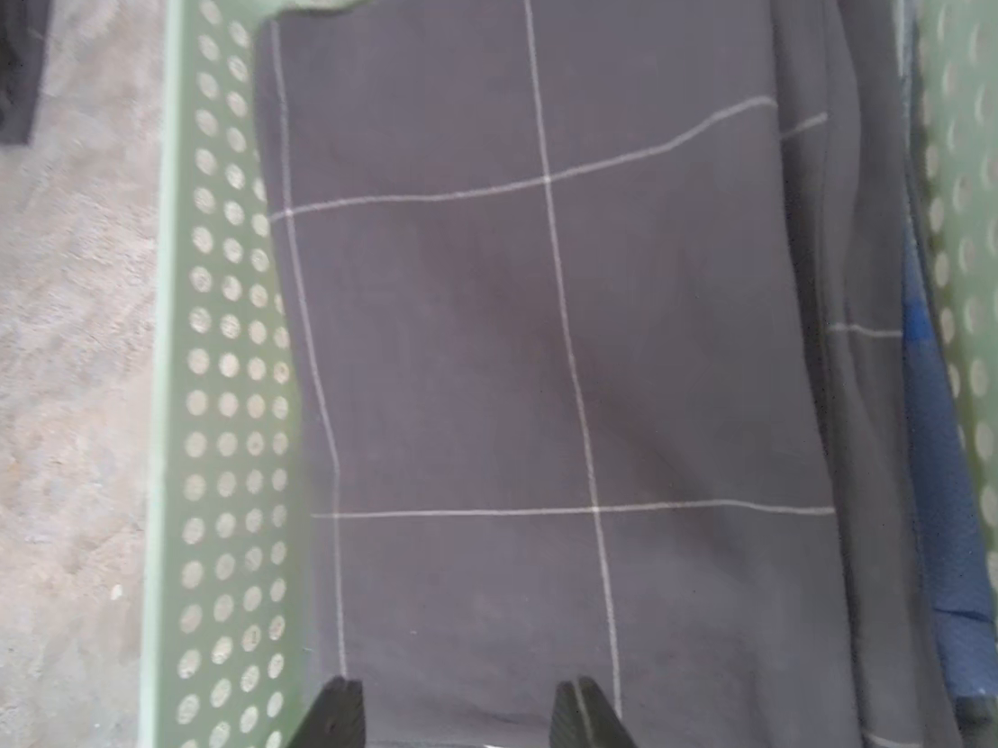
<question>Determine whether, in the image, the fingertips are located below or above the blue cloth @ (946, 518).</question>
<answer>below</answer>
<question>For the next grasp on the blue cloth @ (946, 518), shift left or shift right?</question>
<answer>right</answer>
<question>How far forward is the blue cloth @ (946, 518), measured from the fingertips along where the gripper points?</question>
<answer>5.3 cm</answer>
